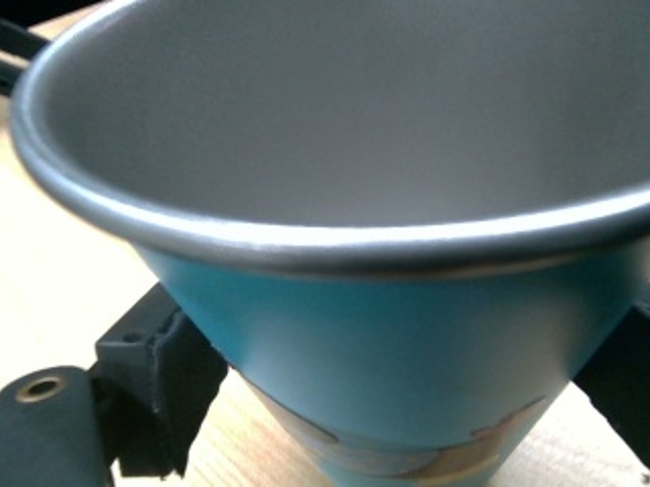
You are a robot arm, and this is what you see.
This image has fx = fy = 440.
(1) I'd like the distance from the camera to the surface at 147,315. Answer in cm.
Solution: 7.4 cm
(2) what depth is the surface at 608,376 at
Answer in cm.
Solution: 7.6 cm
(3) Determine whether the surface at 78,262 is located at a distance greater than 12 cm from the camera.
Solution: yes
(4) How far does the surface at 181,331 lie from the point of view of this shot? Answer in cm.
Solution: 7.4 cm
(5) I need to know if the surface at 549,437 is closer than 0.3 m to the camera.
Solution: yes
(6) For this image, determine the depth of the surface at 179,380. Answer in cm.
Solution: 7.3 cm
